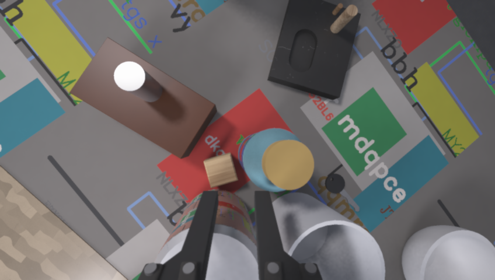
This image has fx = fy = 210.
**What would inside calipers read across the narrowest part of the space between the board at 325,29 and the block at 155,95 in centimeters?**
about 6.9 cm

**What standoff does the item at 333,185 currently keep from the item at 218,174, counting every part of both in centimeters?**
about 10.7 cm

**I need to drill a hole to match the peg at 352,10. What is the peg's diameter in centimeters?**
about 1.1 cm

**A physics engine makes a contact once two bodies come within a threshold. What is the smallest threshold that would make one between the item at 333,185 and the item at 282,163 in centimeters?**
about 6.2 cm

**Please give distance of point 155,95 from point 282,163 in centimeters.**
about 12.8 cm

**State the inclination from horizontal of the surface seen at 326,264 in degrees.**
about 90 degrees

